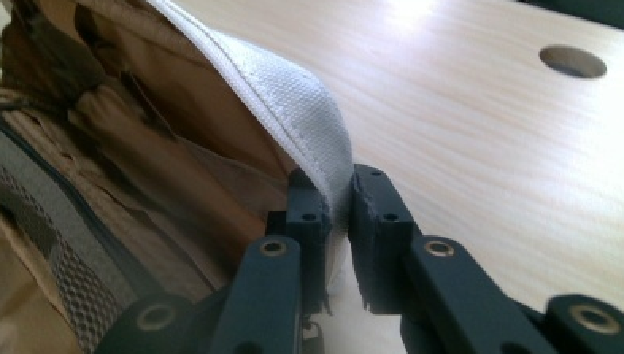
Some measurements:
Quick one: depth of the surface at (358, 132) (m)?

0.238 m

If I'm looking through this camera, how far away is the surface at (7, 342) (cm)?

13.9 cm

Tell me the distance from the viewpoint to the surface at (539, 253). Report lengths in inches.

7.2 in

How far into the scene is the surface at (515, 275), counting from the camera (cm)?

17.4 cm

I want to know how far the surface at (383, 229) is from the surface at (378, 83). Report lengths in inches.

8.6 in

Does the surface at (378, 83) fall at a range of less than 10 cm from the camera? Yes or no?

no

